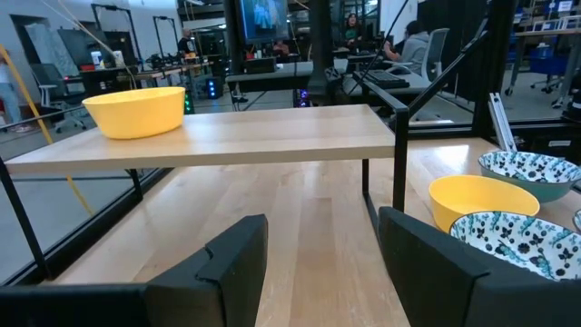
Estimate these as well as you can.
Give the vertical distance between the gripper's pointing direction and the white-and-blue floral mini bowl seen at [536, 244] in the hand-mounted camera view. (Unit: centimeters)
12.4cm down
How far away is the bright yellow mini bowl seen at [465, 194] from the hand's fingertips in centimeters?
39.9cm
Compute the distance along the gripper's forward axis from the finger tips to the white-and-blue floral mini bowl seen at [536, 244]. (Unit: centimeters)
16.2cm
Relative to my fingertips, how far to the side is the white-and-blue floral mini bowl seen at [536, 244] in centimeters?
24.3cm to the right
